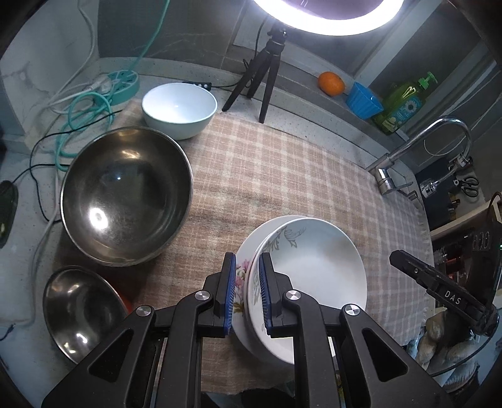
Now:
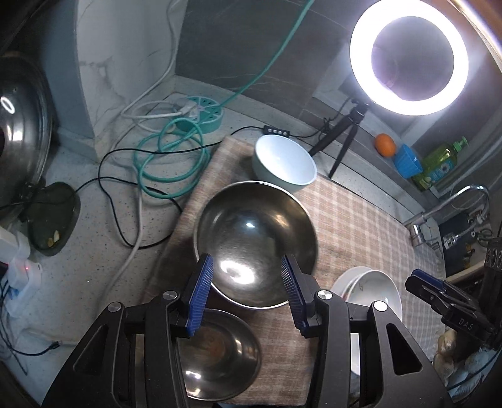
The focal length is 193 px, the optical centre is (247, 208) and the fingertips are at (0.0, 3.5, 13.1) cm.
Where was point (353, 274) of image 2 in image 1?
[277, 225]
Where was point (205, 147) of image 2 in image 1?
[111, 114]
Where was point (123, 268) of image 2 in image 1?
[43, 244]
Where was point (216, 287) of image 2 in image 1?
[80, 246]
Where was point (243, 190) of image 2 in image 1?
[109, 142]
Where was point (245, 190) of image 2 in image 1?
[111, 142]
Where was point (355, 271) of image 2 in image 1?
[281, 222]
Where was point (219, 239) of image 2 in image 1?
[87, 198]
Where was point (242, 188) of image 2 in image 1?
[107, 140]
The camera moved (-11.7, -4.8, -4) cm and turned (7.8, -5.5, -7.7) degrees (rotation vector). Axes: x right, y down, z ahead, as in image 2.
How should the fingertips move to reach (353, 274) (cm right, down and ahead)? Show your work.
Same point in image 1: (277, 225)
Lens distortion: too large to triangulate
Estimated depth: about 26.8 cm
Right of the camera: about 17.3 cm
Down from the camera: about 10.8 cm
Offset = (right, down, depth) - fingertips = (17.3, 10.8, 26.8) - (0.0, 3.5, 13.1) = (17.3, 7.3, 13.7) cm
Between the fingers? no
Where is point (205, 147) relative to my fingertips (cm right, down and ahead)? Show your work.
Same point in image 1: (111, 114)
Lens distortion: too large to triangulate
Estimated depth: about 33.9 cm
Right of the camera: about -7.9 cm
Down from the camera: about -11.2 cm
Offset = (right, down, depth) - fingertips = (-7.9, -11.2, 33.9) - (0.0, 3.5, 13.1) = (-7.9, -14.7, 20.8) cm
Between the fingers? no
